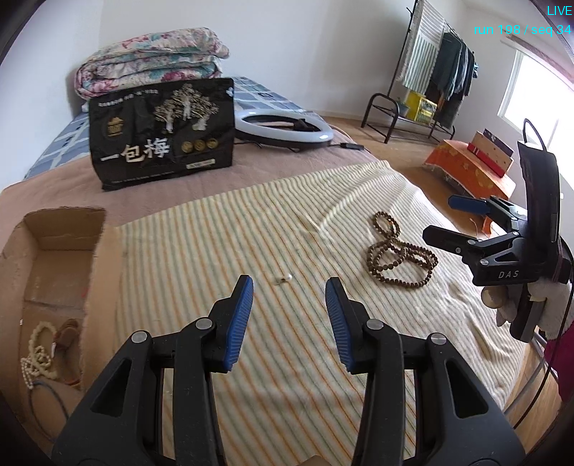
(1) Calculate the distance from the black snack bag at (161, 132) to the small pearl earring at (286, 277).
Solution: roughly 26.9 centimetres
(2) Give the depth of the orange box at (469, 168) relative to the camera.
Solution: roughly 110.9 centimetres
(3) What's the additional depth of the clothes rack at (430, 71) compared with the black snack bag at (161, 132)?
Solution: roughly 110.4 centimetres
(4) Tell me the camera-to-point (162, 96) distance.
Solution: roughly 24.0 centimetres
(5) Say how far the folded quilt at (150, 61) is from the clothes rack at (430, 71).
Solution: roughly 221.4 centimetres
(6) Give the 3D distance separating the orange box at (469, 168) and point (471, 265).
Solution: roughly 155.6 centimetres
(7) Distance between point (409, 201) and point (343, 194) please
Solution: roughly 14.5 centimetres
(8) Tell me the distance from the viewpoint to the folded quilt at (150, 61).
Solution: roughly 61.8 centimetres
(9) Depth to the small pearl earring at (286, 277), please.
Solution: roughly 21.9 centimetres
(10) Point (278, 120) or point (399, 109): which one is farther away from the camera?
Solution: point (399, 109)
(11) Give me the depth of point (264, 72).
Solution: roughly 133.2 centimetres
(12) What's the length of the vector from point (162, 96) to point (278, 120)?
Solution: roughly 36.6 centimetres
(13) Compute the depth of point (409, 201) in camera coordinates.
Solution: roughly 37.2 centimetres
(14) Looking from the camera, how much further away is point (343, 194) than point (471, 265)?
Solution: roughly 22.1 centimetres
